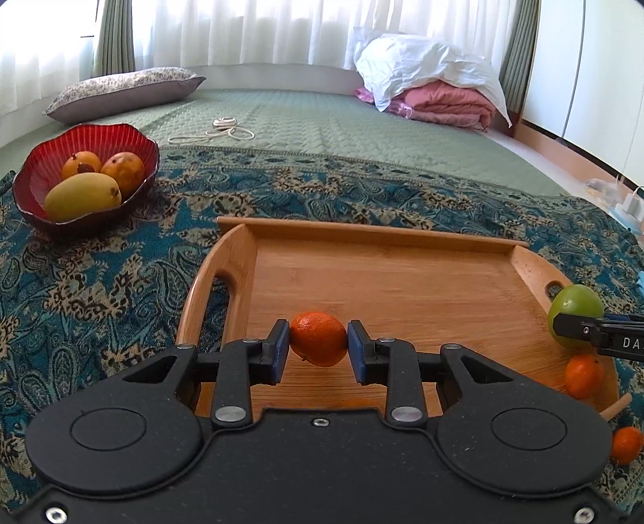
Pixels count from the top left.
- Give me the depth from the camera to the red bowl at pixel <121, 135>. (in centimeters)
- It's roughly 35.8 cm from the lens.
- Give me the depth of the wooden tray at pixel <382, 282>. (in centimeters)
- It's roughly 26.2 cm from the lens.
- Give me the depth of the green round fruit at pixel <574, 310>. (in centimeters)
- It's roughly 18.4 cm from the lens.
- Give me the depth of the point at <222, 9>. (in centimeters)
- It's roughly 106.4 cm from the lens.
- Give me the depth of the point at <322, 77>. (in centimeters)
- It's roughly 136.5 cm from the lens.
